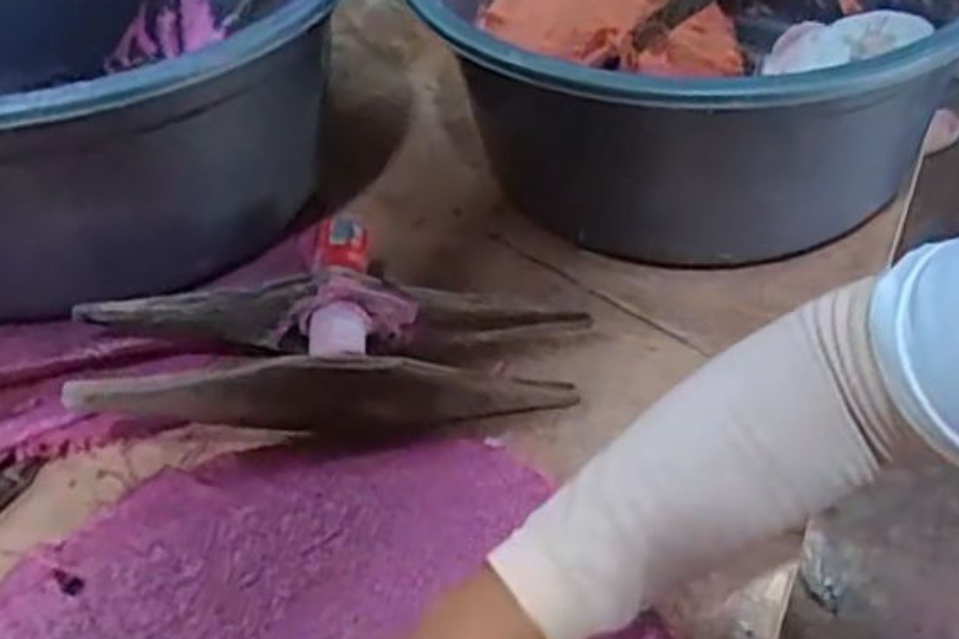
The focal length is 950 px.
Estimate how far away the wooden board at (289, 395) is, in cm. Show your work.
Opposite edges: (61, 395), (578, 395)
Real span ~ 28.6 cm
Span in the image = 578 - 61 = 517 px
Depth = focal length * real span / span in the image = 950 * 28.6 / 517 = 52.6 cm
